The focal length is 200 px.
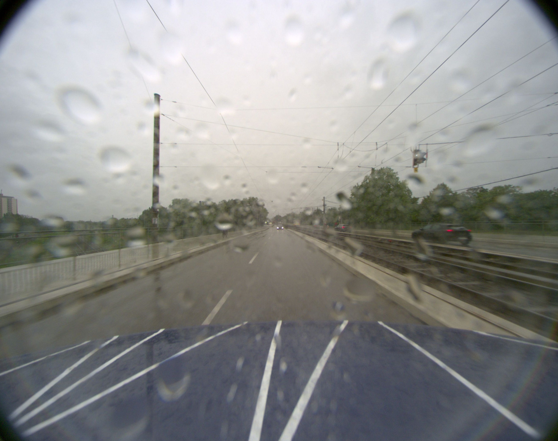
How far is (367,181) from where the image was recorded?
155ft

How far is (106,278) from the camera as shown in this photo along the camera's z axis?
5792 mm

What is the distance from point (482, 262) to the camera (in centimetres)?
762

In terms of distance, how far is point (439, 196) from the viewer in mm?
48909

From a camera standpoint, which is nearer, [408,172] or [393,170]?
[408,172]

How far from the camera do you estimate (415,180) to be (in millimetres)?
14546

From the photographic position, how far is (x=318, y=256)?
9.24 meters

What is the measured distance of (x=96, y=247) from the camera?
9750 mm

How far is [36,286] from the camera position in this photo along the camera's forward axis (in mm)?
5135

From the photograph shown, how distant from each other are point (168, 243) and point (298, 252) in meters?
11.1

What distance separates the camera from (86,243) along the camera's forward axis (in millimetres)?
9204

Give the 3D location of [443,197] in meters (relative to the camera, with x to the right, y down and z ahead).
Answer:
(40.84, -6.16, 49.09)

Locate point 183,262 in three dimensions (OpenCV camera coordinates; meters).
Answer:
(-4.42, 1.84, 9.02)

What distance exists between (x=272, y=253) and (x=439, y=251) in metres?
8.41

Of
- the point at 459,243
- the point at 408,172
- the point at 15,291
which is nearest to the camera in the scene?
the point at 15,291

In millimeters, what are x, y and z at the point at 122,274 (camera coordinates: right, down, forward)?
(-4997, 1628, 6207)

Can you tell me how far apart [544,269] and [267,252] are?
32.9ft

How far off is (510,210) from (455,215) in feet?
28.2

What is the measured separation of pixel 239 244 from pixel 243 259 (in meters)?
6.65

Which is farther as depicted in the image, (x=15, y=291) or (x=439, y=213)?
(x=439, y=213)

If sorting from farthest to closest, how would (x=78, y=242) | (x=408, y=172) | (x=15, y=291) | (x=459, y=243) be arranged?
(x=408, y=172)
(x=459, y=243)
(x=78, y=242)
(x=15, y=291)

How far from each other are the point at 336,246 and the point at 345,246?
2.30 ft

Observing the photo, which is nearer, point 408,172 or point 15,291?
point 15,291
